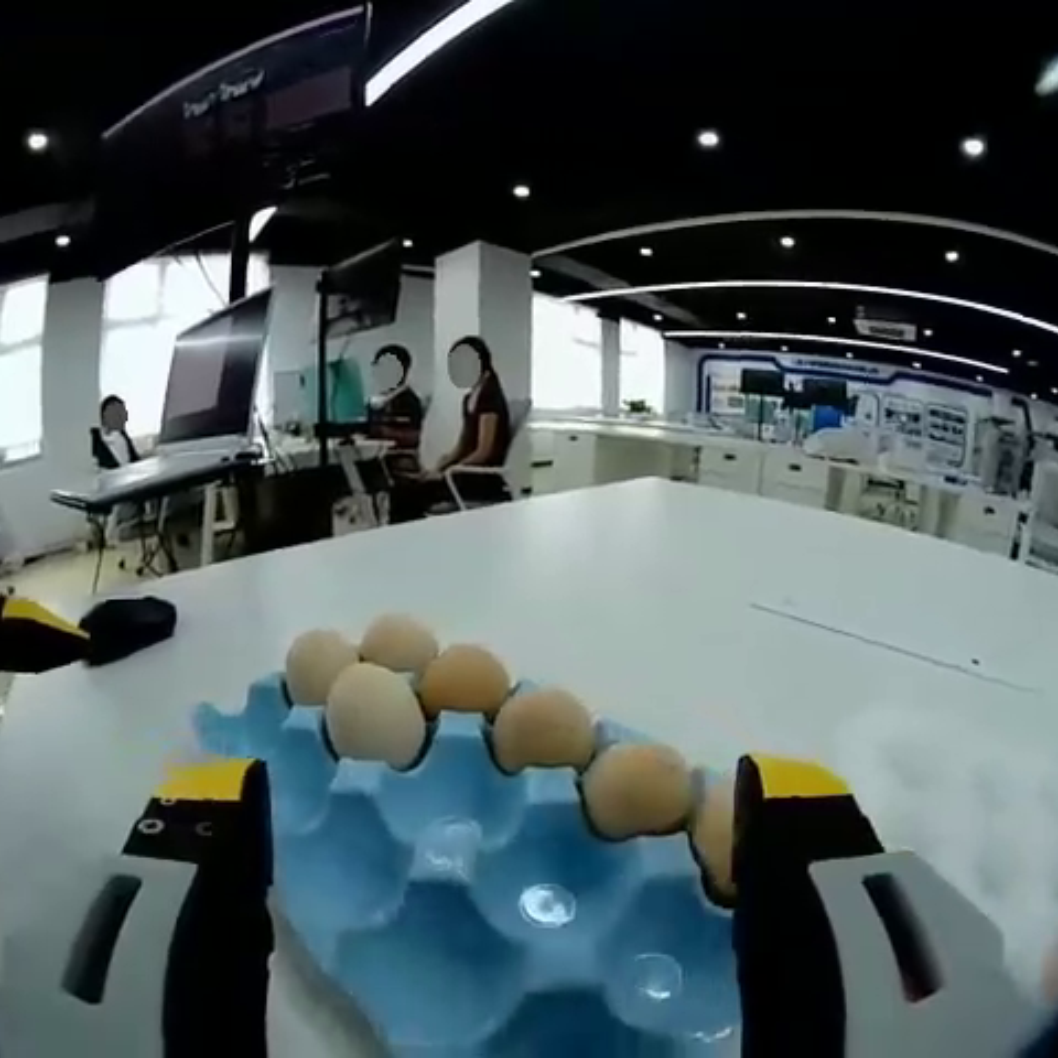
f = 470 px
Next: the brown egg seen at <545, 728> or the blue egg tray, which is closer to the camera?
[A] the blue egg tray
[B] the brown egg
[A]
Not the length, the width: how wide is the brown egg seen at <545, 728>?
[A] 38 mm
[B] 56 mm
[A]
